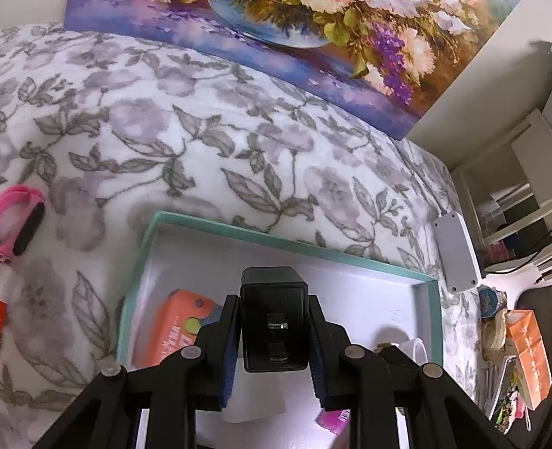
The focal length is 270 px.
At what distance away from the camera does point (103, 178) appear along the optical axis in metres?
0.177

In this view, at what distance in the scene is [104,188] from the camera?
0.174 metres

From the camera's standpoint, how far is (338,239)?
25.5cm

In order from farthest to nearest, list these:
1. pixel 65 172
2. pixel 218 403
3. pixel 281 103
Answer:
pixel 281 103, pixel 65 172, pixel 218 403

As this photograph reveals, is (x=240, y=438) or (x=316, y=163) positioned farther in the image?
(x=316, y=163)

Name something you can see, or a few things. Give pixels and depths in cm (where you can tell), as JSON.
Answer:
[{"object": "orange box", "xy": [173, 335], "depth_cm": 13.7}, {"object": "pink wristband", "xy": [12, 221]}, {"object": "teal-rimmed white tray", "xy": [270, 238], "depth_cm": 18.8}, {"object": "black charger block", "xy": [274, 323], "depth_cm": 10.5}]

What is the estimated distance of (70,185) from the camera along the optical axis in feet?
0.528

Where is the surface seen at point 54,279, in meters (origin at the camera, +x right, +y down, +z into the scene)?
(-0.153, 0.036, 0.132)

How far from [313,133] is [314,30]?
0.147 meters

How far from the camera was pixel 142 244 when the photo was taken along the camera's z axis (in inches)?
5.86

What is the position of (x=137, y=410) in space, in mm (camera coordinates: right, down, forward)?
(-43, 57, 59)

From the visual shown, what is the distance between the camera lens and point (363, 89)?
1.110 ft

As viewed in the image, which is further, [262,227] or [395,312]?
[395,312]

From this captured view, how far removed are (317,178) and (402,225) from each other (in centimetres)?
13.5

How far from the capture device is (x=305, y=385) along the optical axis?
177 mm

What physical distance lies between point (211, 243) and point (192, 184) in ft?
0.181

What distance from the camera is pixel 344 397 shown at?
0.062m

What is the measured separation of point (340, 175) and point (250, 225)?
13.5cm
